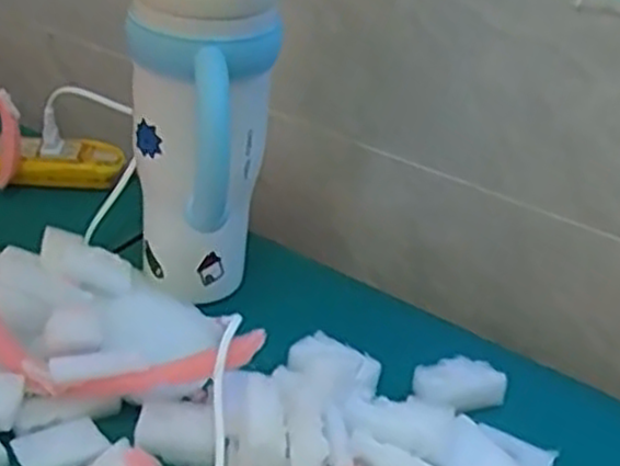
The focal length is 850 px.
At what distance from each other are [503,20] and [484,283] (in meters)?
0.240

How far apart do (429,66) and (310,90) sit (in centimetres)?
11.6

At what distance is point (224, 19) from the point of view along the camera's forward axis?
0.493m

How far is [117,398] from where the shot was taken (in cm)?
51.8

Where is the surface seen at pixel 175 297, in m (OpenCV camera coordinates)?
(-0.096, 0.046, 0.601)

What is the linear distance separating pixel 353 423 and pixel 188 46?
0.778 feet

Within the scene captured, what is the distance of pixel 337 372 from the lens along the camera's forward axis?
48.7 cm

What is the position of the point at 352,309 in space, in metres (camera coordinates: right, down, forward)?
(0.036, 0.066, 0.743)

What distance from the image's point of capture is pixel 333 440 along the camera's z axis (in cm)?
46.5

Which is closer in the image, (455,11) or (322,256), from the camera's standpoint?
(455,11)

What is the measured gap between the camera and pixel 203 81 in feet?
1.595

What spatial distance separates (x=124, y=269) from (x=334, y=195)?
0.893ft

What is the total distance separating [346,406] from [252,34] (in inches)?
8.88

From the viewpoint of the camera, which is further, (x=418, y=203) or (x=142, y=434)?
(x=418, y=203)

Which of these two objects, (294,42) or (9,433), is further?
(294,42)

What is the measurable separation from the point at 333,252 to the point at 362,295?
3.60 inches

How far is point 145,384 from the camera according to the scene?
50.8 centimetres

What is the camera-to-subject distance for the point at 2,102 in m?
0.688

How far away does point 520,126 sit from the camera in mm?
699

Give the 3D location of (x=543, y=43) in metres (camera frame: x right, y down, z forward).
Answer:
(0.179, -0.145, 0.655)

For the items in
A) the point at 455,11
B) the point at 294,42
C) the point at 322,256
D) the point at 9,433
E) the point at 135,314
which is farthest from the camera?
the point at 322,256

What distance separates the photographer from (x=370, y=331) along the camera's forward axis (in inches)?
29.53

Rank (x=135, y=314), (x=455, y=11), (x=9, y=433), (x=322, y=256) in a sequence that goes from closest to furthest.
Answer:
(x=9, y=433)
(x=135, y=314)
(x=455, y=11)
(x=322, y=256)
